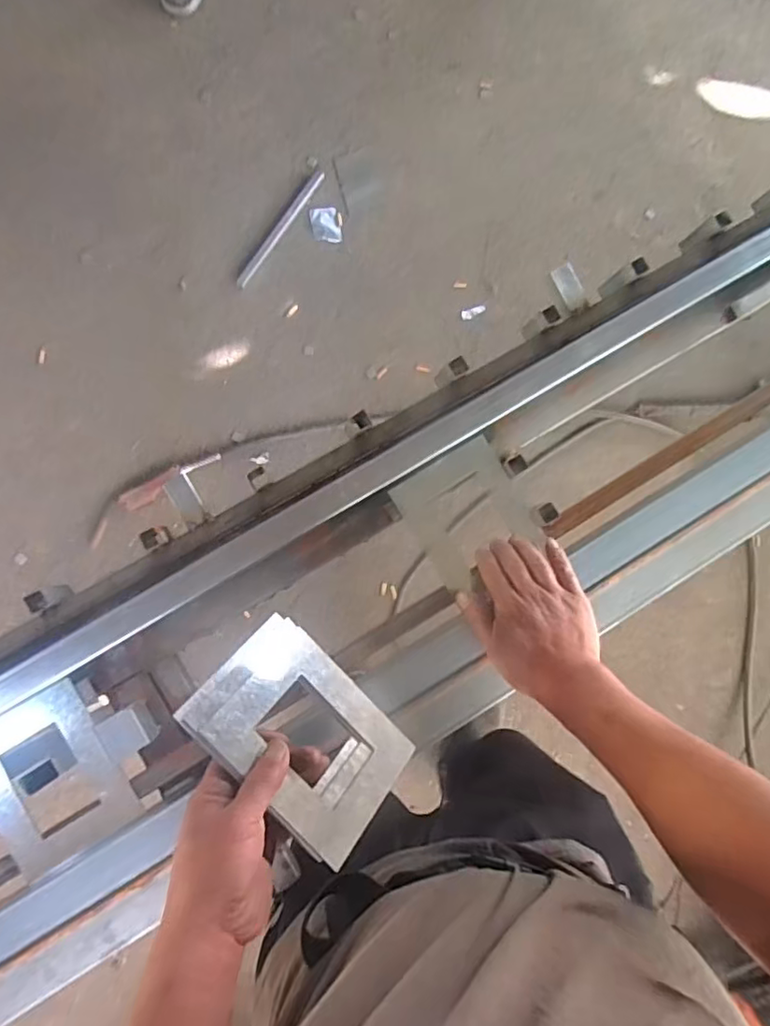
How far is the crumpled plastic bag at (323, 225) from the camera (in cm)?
148.1
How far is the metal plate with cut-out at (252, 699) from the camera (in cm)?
48.5
